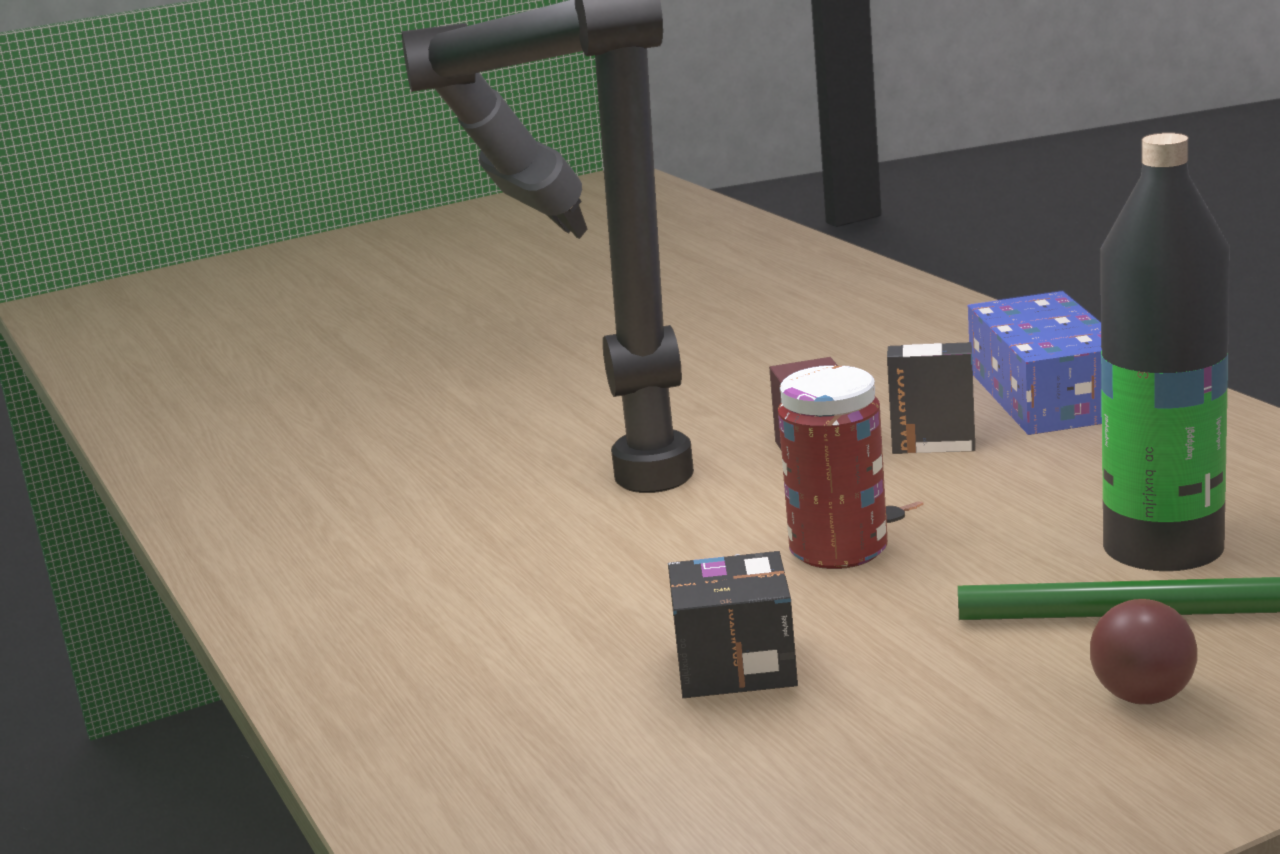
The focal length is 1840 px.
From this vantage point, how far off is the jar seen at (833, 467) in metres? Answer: 1.36 m
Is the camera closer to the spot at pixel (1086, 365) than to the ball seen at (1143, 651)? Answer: no
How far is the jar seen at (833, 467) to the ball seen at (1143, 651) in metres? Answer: 0.30 m
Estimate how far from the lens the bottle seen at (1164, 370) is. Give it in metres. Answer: 1.29 m
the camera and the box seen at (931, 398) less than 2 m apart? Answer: yes
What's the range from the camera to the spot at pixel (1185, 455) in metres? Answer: 1.31 m
